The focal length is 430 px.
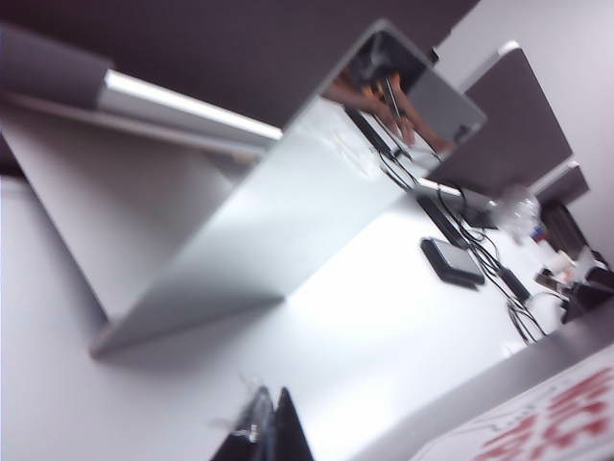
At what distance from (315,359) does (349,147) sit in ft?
0.70

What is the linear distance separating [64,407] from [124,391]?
32 mm

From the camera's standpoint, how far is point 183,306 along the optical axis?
0.912 feet

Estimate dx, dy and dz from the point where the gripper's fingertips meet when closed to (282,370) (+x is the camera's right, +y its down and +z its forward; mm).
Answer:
(-16, 71, 249)

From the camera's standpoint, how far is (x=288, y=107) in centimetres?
64.1

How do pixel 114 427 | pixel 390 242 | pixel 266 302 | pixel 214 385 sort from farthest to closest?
pixel 390 242 → pixel 266 302 → pixel 214 385 → pixel 114 427

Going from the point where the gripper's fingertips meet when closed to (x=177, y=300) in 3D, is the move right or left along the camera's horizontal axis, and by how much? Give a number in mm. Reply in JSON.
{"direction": "left", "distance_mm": 74}

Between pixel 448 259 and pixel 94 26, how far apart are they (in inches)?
23.70

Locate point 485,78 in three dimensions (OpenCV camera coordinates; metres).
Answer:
(0.291, -0.261, 0.745)

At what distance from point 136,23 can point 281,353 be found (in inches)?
12.63

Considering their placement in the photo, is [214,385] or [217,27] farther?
[217,27]

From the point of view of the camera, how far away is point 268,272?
1.054ft

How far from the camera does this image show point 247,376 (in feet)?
1.03

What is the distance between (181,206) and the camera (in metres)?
0.38

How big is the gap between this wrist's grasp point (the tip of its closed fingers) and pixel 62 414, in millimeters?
175

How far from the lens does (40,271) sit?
10.11 inches

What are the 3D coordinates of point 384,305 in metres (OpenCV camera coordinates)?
(0.086, 0.092, 0.539)

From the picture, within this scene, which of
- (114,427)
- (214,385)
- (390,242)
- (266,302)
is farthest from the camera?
(390,242)

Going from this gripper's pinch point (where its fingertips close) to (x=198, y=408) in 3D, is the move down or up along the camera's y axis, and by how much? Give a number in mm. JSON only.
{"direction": "down", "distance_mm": 71}

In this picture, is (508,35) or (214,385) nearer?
(214,385)

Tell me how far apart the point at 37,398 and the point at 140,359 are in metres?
0.06

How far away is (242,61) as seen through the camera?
511mm

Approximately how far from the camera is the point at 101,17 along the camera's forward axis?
0.37m

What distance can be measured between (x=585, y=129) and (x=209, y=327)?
1.61 metres

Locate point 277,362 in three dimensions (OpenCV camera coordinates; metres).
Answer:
(-0.030, 0.104, 0.346)

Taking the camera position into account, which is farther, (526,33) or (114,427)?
(526,33)

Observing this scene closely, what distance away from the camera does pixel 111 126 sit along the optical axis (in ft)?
1.27
